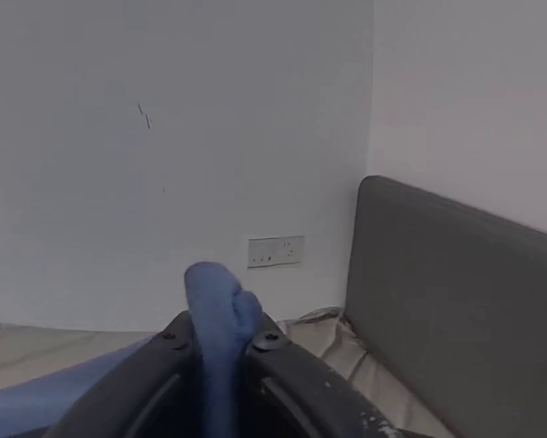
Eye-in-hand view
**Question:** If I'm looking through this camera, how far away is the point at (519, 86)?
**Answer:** 630 mm

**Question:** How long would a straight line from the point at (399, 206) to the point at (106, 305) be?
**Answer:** 869 mm

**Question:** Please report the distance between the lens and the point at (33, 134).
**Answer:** 855 mm

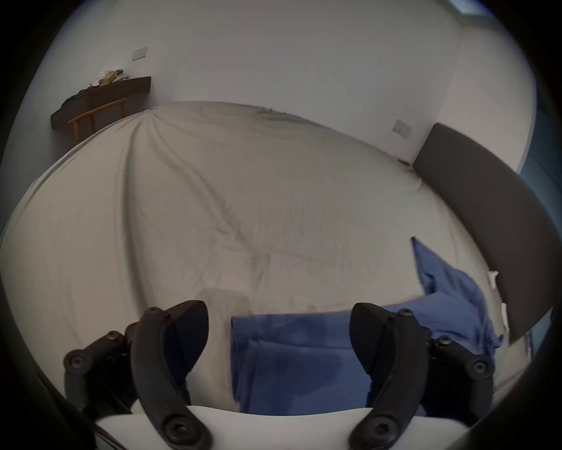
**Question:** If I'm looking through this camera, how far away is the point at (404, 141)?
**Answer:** 983 mm

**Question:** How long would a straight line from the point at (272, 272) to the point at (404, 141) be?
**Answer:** 1481 mm

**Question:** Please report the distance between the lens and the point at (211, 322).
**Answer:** 117 mm

